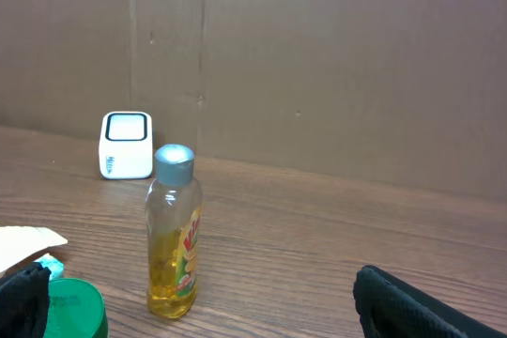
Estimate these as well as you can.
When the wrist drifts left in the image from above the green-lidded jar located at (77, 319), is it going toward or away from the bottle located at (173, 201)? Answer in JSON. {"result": "away from"}
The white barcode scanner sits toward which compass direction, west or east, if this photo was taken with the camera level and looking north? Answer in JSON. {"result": "west"}
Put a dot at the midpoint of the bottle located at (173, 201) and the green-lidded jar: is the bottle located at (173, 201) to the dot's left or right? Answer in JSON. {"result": "right"}
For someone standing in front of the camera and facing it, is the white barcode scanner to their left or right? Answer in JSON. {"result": "right"}
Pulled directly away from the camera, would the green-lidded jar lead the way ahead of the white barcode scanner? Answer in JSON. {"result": "no"}
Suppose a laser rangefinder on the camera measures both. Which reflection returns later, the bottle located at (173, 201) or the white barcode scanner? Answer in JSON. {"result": "the white barcode scanner"}
